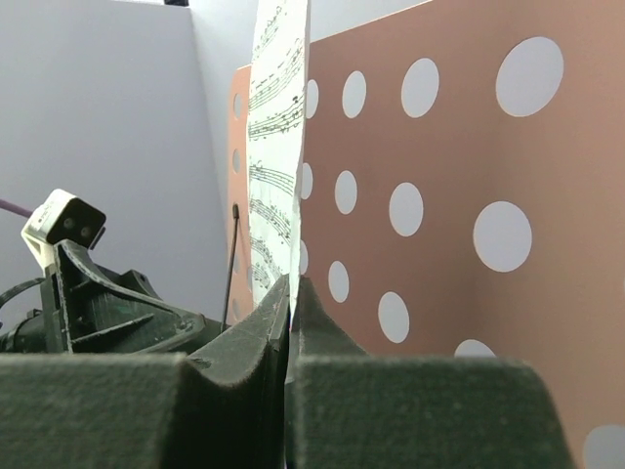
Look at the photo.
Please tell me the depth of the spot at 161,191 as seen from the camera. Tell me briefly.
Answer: Maybe 70.6 centimetres.
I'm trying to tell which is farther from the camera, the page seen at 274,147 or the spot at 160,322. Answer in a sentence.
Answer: The spot at 160,322 is more distant.
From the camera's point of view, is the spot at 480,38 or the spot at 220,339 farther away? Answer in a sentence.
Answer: The spot at 480,38 is farther.
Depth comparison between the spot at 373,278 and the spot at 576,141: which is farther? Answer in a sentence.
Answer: The spot at 373,278, it's more distant.
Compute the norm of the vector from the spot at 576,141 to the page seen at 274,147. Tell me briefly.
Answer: Roughly 8.5 centimetres.
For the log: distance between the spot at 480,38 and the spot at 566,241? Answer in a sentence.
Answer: They're about 6.4 centimetres apart.
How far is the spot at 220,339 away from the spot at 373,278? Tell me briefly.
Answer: About 10.4 centimetres.
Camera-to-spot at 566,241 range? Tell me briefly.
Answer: Maybe 10.5 centimetres.
